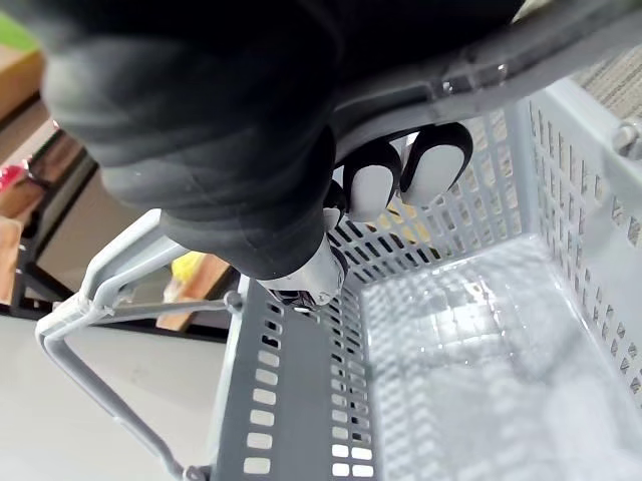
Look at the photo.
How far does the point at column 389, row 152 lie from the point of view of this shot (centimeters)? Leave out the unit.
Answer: 10.0
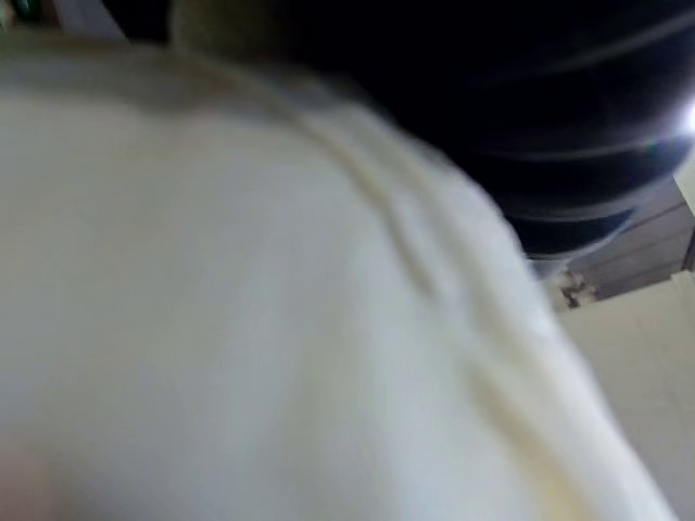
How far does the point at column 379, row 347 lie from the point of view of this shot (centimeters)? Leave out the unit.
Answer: 7.8
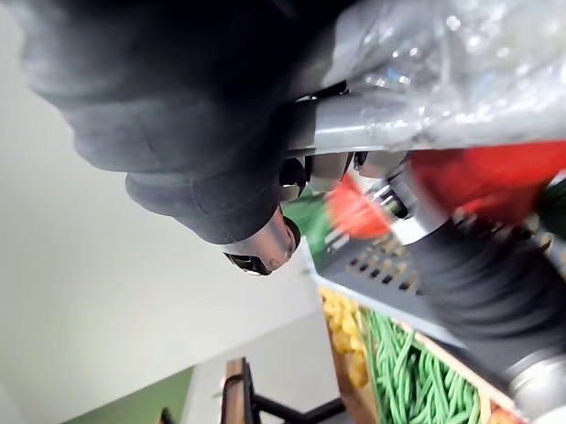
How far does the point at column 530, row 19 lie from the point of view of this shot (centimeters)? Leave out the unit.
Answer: 4.0
